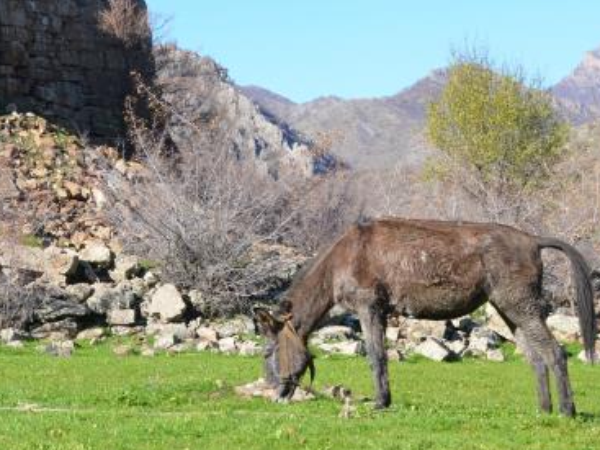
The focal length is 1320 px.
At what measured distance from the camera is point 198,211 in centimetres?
3062

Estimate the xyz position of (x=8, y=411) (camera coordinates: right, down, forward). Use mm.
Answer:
(-3233, 2083, 14480)

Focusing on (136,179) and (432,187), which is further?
(432,187)

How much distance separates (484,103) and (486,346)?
4128 centimetres

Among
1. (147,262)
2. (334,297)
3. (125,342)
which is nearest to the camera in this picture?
(334,297)

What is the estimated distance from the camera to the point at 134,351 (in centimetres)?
2524

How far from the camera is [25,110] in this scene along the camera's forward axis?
38.7m

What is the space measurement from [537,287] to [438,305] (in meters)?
1.02

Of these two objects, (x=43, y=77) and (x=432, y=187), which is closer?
(x=43, y=77)

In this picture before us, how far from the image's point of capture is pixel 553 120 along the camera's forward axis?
69.9m

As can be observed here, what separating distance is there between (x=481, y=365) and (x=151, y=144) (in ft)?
62.5

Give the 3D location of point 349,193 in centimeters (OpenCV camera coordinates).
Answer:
(146, -95, 4087)

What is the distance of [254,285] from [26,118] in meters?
11.3

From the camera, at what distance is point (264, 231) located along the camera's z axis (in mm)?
34490

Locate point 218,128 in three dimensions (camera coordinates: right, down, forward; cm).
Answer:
(-260, -307, 4203)

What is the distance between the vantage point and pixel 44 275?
2911cm

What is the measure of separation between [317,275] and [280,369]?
4.82ft

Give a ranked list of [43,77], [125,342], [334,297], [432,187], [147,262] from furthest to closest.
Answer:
[432,187] → [43,77] → [147,262] → [125,342] → [334,297]

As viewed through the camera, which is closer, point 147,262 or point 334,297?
point 334,297

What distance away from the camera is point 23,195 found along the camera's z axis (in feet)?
112

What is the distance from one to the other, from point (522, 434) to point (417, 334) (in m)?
14.6

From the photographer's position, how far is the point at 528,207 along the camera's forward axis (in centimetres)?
4326

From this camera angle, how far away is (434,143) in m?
68.7
